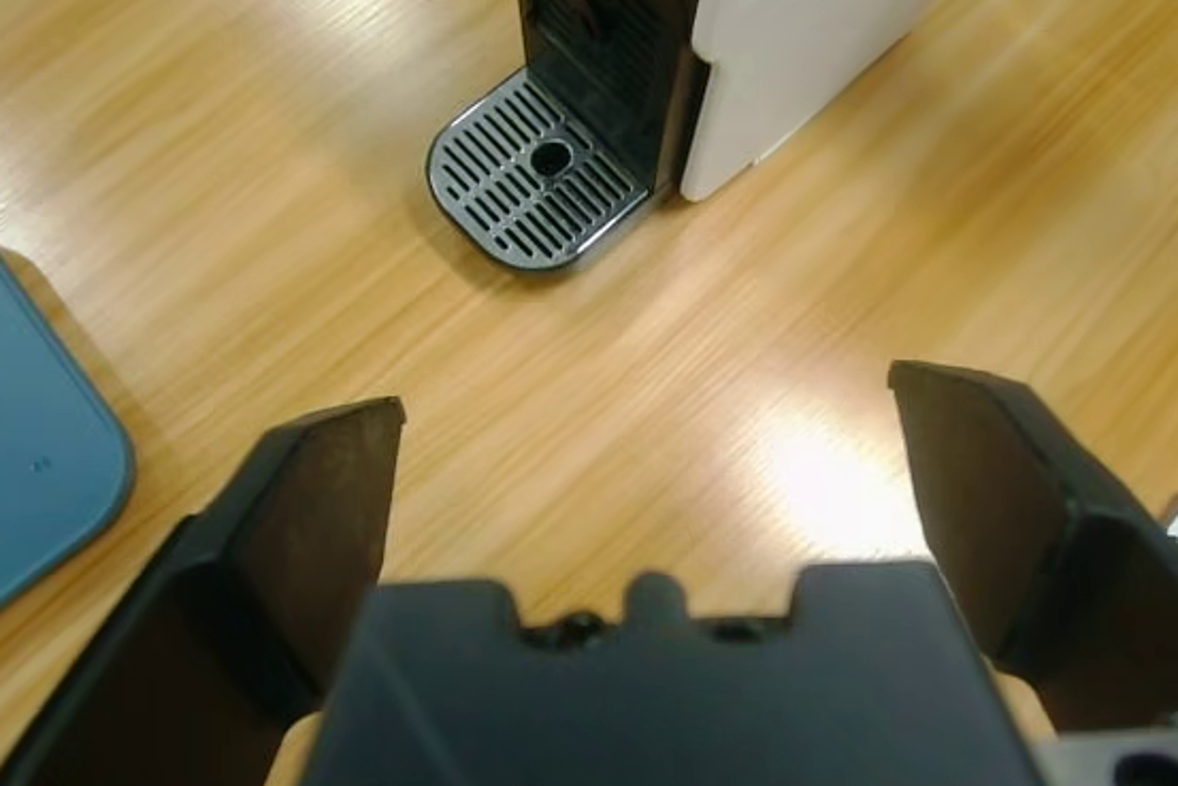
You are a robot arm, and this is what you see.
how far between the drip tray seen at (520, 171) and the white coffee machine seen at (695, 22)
That's roughly 0.115 m.

